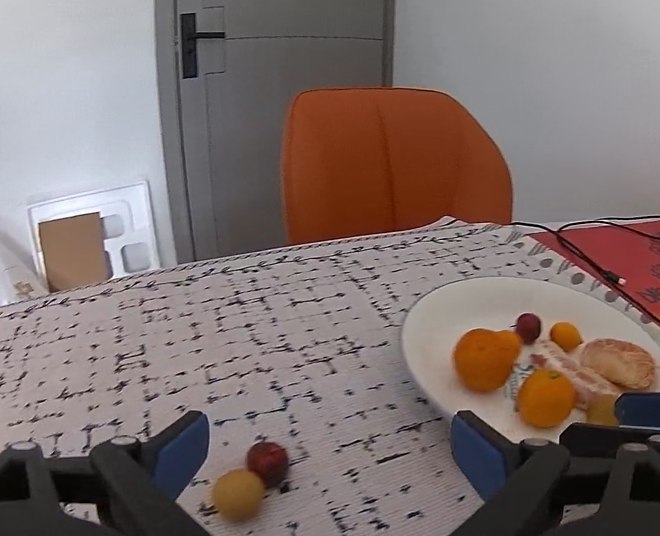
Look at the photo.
**Estimate how far from the lens the surface at (314,2) is. In m, please. Roughly is fine.**
approximately 1.5 metres

**Would you say the surface at (174,112) sits under 0.69 metres away from the camera?**
no

**which is nearer, the surface at (278,440) or the surface at (103,288)**
the surface at (278,440)

**closest to cam between the surface at (429,532) and the surface at (31,143)?**
the surface at (429,532)

**What's the camera's distance to the surface at (245,140) in m? Roughly is fine.**
approximately 1.6 metres

**Can you measure the surface at (245,140) to the surface at (103,288) in m? Roughly is fine.**
approximately 1.3 metres

